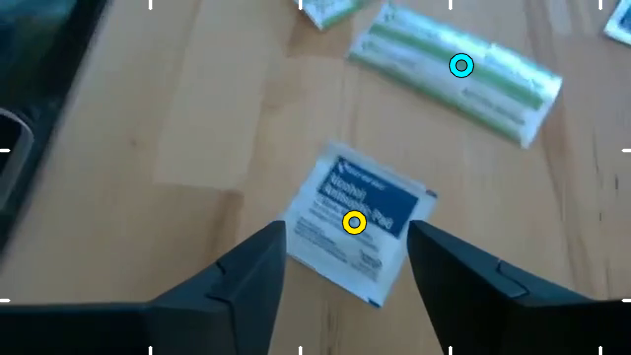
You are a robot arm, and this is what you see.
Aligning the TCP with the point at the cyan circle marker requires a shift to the right.
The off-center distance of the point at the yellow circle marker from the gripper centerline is 2 mm to the right.
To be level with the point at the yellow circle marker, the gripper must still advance 13 mm.
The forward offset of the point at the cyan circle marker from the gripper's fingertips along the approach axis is 56 mm.
